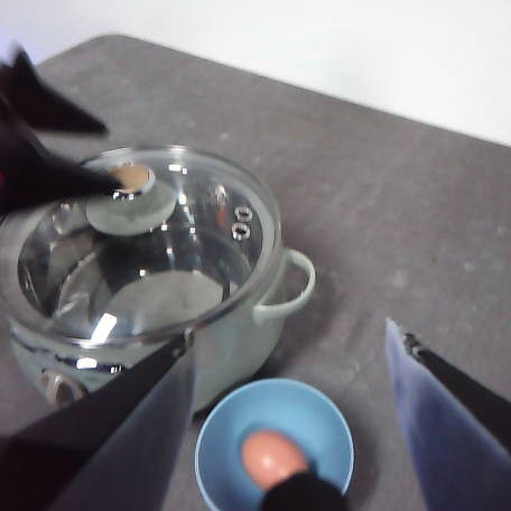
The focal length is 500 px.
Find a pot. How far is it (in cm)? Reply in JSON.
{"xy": [178, 258], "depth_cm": 54.2}
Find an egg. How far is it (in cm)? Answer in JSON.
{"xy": [272, 457], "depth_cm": 39.9}
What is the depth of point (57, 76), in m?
0.90
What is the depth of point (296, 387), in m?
0.42
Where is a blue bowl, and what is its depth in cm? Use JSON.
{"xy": [285, 405], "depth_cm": 43.5}
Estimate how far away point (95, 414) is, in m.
0.09
